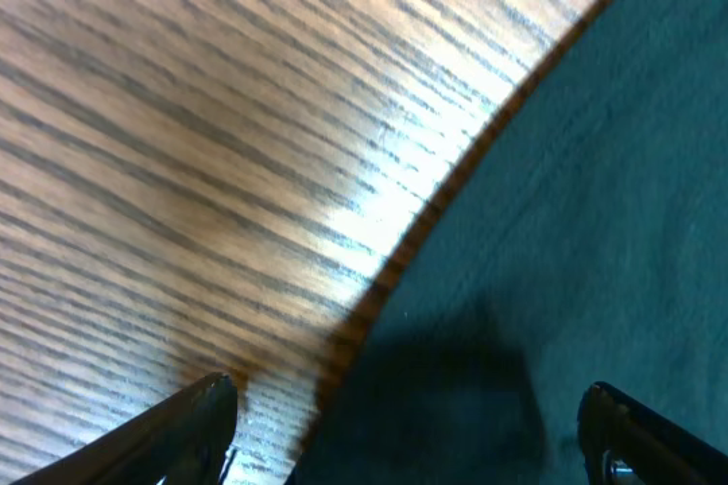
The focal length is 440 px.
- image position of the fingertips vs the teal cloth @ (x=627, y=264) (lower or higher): Lower.
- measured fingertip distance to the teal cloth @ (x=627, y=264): 6.9 centimetres.
